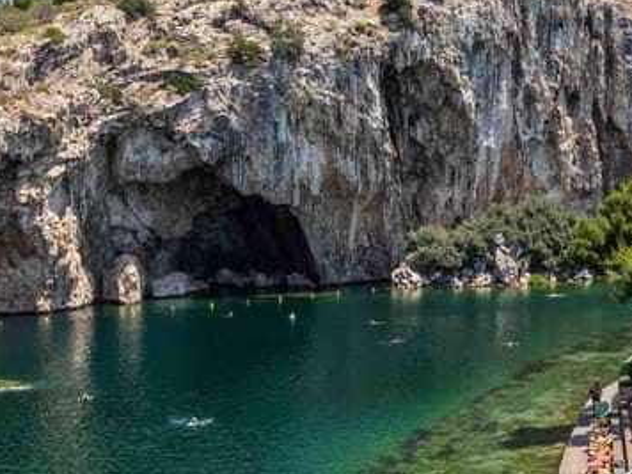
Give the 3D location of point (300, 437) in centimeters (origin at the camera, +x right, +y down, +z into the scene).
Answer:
(-52, 721, 3387)

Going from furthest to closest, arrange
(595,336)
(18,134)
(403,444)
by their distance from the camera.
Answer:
1. (18,134)
2. (595,336)
3. (403,444)

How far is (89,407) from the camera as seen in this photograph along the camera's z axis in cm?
3931

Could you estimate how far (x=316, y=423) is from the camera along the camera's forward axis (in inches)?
1414

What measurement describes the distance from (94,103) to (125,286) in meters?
15.2

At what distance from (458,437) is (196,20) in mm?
55885

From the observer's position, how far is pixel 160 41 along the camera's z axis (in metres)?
78.3

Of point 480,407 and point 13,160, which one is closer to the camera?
point 480,407

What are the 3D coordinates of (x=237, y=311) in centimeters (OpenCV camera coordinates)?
(-587, 564, 7159)

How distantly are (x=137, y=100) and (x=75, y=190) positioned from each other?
8454mm

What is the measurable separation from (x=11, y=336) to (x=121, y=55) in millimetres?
26929

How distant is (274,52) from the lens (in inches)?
3123

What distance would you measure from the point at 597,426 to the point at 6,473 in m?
18.9

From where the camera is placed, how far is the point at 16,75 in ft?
235

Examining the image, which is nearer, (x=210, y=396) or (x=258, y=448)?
(x=258, y=448)

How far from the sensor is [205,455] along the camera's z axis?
104 feet

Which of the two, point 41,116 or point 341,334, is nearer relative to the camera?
point 341,334

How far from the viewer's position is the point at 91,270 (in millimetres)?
78856

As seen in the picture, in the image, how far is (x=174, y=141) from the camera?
76.0m

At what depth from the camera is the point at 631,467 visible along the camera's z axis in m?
26.9

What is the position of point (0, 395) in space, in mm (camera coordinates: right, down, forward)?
(-13742, 6947, 42033)

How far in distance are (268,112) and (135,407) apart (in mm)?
43463

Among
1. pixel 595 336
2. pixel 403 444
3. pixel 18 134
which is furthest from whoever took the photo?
pixel 18 134
